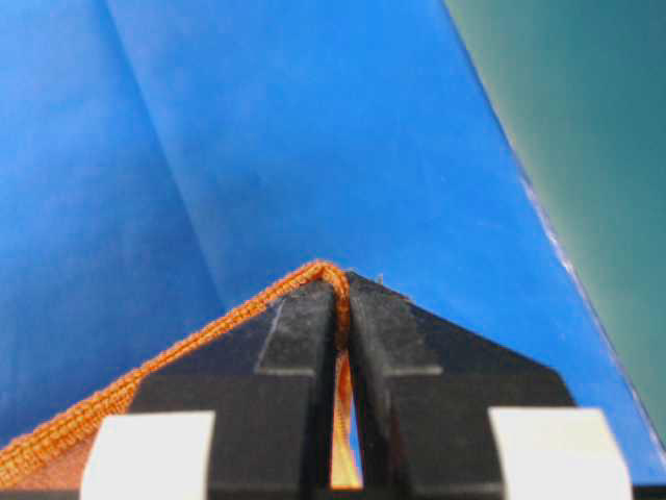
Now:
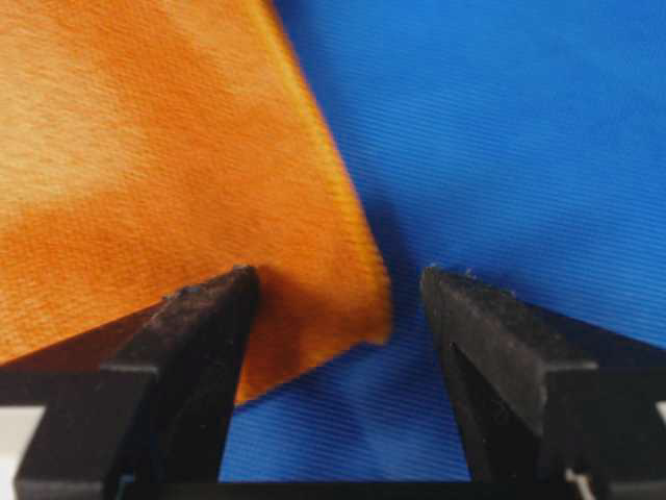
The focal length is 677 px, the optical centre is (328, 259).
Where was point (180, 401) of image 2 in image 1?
on the gripper
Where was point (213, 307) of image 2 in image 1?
on the gripper
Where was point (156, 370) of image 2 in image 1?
on the gripper
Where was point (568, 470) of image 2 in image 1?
on the gripper
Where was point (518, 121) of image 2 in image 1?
hidden
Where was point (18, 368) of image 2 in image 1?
on the gripper
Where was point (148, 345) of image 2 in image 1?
on the gripper
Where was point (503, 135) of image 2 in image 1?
hidden
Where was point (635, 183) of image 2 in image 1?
hidden
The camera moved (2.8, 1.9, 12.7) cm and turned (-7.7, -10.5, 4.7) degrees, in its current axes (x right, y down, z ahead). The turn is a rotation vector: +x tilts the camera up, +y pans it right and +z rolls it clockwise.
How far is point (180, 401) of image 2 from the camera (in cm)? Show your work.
In image 1: it moves with the camera, so can't triangulate
Estimated depth ≈ 9.8 cm
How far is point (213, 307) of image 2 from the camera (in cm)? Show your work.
In image 1: it moves with the camera, so can't triangulate
Estimated depth ≈ 12.0 cm
